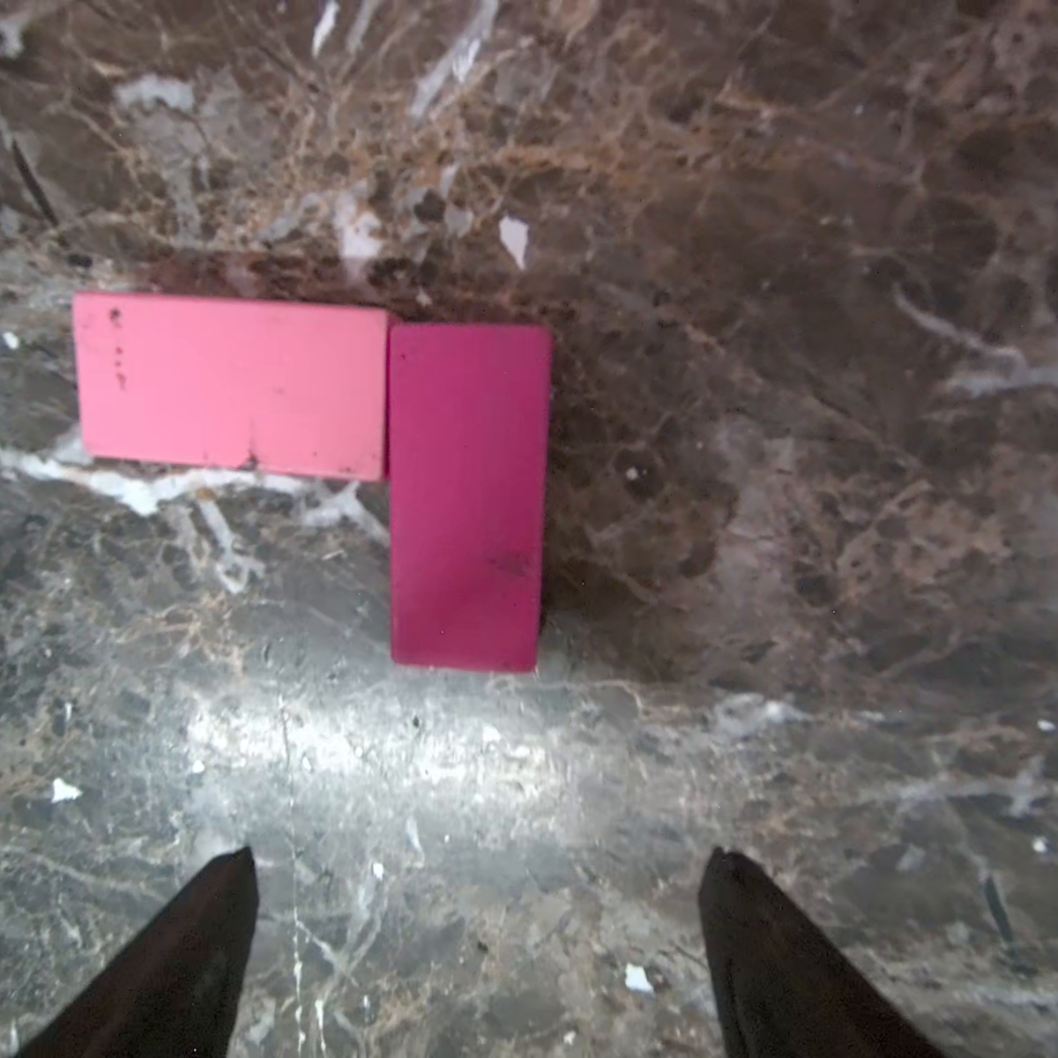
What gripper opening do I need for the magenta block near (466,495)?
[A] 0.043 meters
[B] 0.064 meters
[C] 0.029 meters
C
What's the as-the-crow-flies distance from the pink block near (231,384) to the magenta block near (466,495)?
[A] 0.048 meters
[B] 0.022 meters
A
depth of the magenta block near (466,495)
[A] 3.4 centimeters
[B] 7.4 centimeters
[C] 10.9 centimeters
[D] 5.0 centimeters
C
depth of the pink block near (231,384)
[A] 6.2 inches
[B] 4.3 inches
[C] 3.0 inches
B
